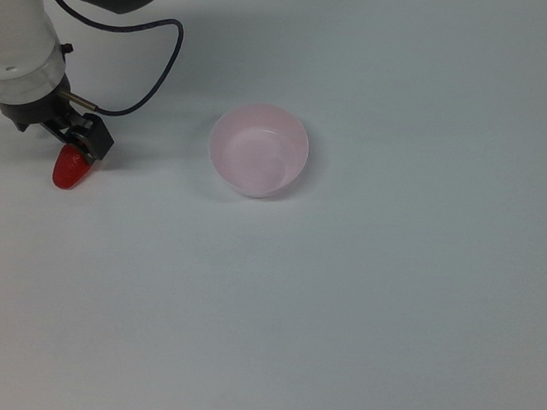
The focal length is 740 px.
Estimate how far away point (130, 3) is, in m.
0.666
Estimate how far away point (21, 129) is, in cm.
87.5
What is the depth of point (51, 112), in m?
0.754
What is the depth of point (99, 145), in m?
0.825
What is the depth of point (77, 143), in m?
0.820
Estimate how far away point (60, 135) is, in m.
0.805
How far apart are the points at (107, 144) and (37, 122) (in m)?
0.090
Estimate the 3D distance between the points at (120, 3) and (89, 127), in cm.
17.5
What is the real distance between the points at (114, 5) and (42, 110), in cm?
15.4
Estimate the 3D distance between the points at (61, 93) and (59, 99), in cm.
0.7
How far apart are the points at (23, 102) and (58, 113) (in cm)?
6.3
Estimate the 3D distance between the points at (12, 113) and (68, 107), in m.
0.057
